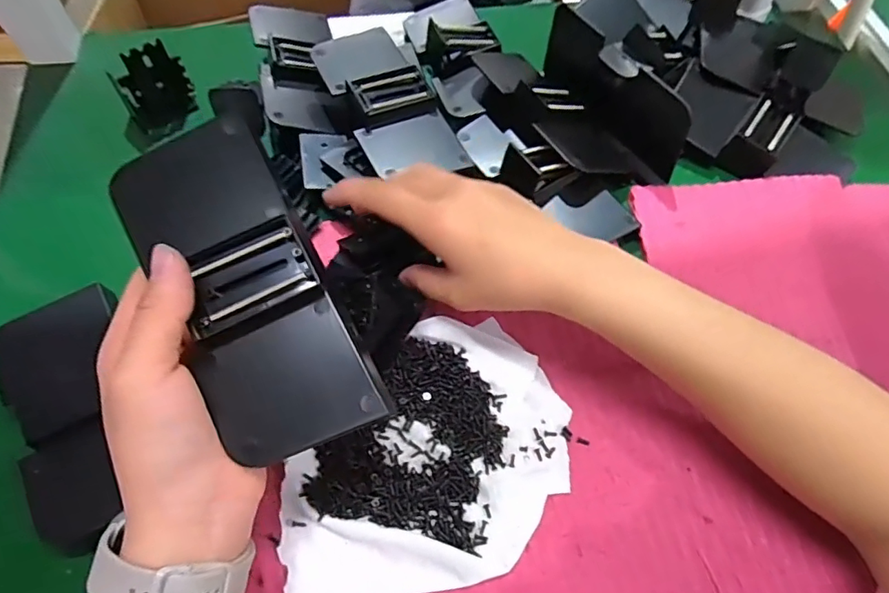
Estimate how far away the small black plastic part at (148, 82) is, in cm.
42.1
